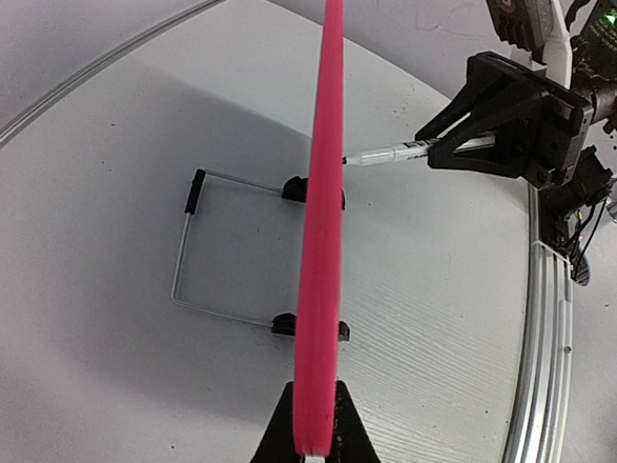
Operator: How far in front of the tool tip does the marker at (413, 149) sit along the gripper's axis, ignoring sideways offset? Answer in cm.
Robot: Roughly 13.7 cm.
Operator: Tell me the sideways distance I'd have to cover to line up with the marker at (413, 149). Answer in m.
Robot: Roughly 0.055 m right.
